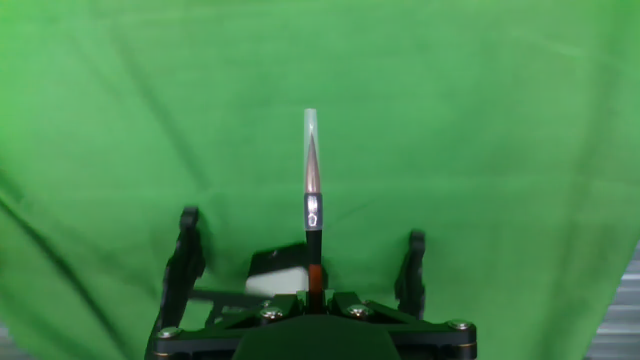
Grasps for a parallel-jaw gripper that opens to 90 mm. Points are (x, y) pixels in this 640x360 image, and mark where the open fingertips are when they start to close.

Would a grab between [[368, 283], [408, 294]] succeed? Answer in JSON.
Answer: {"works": false, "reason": "slips"}

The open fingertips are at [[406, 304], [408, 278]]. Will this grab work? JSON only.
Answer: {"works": false, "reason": "finger_hits_object"}

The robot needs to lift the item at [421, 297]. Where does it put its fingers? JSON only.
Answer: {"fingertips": [[392, 282], [433, 289]]}

